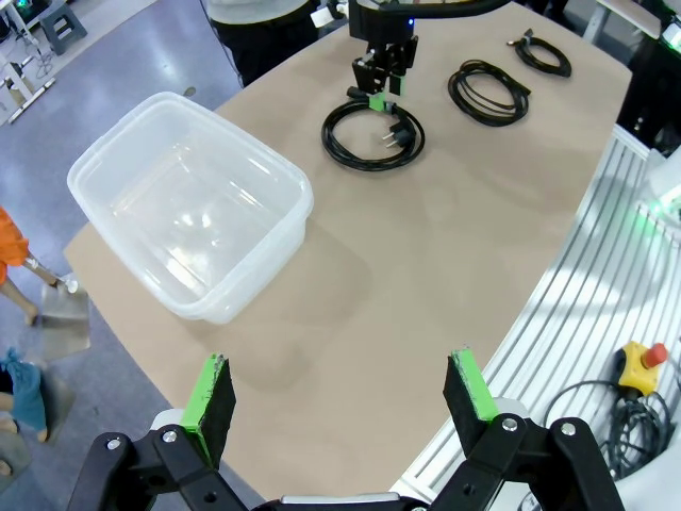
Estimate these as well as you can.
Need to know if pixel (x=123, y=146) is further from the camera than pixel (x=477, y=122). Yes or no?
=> no
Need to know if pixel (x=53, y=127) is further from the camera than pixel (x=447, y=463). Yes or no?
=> yes
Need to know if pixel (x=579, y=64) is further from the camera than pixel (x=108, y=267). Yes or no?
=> yes
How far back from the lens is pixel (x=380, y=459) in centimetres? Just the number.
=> 40.1
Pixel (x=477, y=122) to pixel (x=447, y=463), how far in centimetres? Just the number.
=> 56.0
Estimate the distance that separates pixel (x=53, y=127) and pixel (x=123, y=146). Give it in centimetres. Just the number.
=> 229.9
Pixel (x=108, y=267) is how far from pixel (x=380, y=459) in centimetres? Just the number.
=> 46.6
